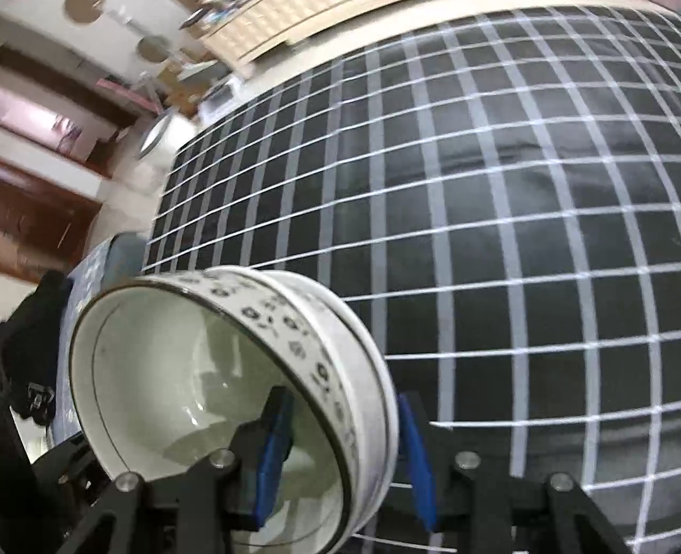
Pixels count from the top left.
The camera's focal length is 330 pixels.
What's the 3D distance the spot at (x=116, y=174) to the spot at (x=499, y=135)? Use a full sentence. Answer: Between the spot at (x=116, y=174) and the spot at (x=499, y=135), the distance is 3169 millimetres.
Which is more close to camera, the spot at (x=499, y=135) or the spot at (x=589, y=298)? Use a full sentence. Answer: Between the spot at (x=589, y=298) and the spot at (x=499, y=135), the nearer to the camera turns out to be the spot at (x=589, y=298).
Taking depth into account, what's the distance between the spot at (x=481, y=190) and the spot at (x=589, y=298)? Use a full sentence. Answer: Between the spot at (x=481, y=190) and the spot at (x=589, y=298), the distance is 111 millimetres.
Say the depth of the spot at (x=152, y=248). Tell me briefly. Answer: The depth of the spot at (x=152, y=248) is 464 millimetres.
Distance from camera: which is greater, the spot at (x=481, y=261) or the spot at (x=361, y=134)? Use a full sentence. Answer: Given the spot at (x=481, y=261) and the spot at (x=361, y=134), the farther one from the lens is the spot at (x=361, y=134).
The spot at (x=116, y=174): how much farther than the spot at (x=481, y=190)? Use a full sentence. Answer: From the camera, the spot at (x=116, y=174) is more distant than the spot at (x=481, y=190) by 2158 millimetres.
